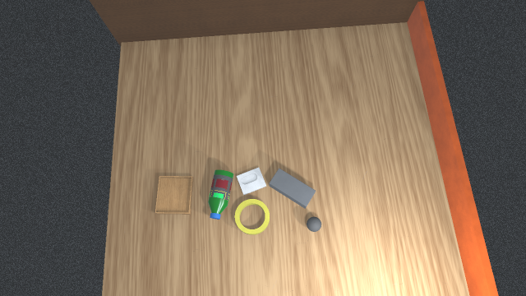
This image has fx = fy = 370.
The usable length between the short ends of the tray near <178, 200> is 11 centimeters.
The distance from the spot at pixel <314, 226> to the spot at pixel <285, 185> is 14 centimeters.
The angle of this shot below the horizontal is 71°.
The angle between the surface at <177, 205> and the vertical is 90°.
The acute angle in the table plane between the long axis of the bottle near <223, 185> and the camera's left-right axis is 81°.
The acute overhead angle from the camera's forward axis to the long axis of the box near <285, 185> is 52°.
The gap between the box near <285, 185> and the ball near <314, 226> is 3 centimeters.
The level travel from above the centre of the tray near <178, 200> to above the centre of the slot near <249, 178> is 23 centimeters.
